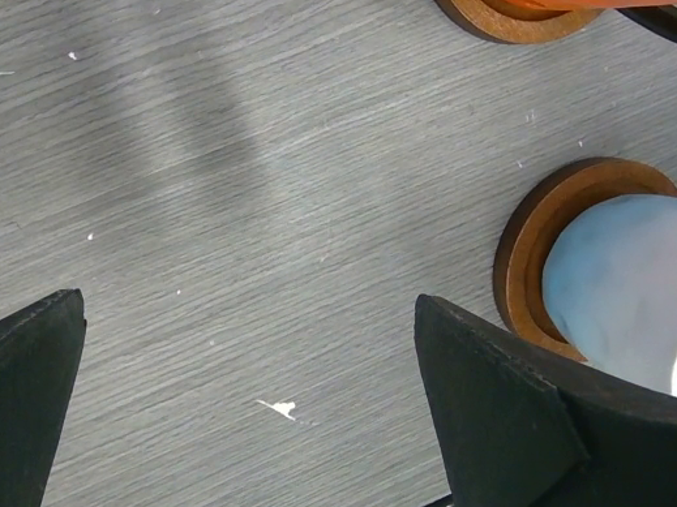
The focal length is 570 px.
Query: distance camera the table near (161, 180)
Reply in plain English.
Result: Depth: 9.0 inches.
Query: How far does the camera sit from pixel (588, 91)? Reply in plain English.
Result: Its depth is about 11.3 inches.
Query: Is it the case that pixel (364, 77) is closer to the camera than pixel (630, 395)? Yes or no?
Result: No.
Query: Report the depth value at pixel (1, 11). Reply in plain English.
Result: Roughly 7.4 inches from the viewpoint.
